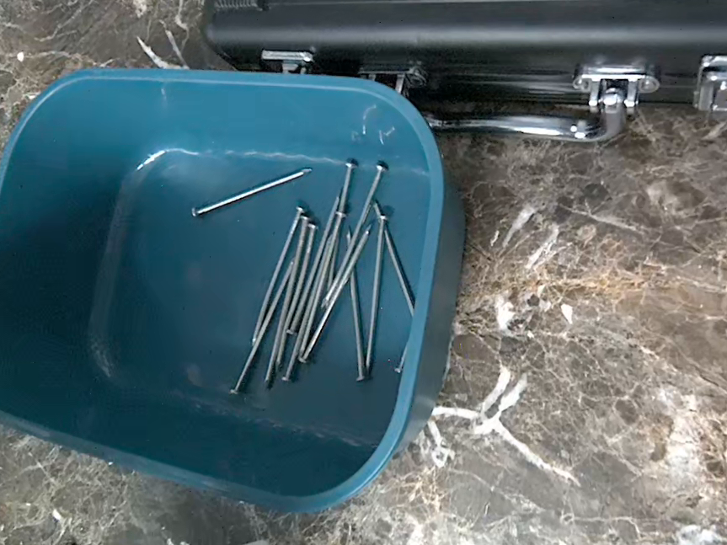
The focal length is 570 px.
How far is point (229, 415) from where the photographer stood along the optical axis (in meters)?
0.326

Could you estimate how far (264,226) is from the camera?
0.335 metres

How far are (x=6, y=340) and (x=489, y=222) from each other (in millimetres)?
251

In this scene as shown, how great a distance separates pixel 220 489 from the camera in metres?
0.242

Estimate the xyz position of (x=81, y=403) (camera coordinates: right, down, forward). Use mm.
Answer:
(-137, 62, 329)

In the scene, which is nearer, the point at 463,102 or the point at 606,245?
the point at 606,245

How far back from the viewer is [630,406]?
23.1 cm

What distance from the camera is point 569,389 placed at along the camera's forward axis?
0.245 meters

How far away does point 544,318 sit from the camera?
0.836 ft

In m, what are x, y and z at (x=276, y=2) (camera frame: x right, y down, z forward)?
(-0.037, -0.116, 0.275)

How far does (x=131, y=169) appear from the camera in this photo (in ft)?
1.240

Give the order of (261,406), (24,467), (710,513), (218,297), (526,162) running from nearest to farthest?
1. (710,513)
2. (526,162)
3. (261,406)
4. (218,297)
5. (24,467)

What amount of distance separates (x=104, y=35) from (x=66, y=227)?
0.451 feet

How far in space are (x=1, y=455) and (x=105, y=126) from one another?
202mm

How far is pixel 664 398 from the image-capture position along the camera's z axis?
22.5 cm

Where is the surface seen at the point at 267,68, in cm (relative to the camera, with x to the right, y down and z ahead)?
(-4.4, -9.4, 29.5)

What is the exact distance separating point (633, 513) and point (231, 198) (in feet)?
0.852

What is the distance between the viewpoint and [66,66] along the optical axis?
433mm

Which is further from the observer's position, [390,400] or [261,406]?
[261,406]

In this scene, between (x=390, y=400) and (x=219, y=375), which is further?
(x=219, y=375)

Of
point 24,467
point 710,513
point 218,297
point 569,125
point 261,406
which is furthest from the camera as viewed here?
point 24,467

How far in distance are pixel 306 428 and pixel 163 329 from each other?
10.8cm

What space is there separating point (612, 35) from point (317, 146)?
167 mm
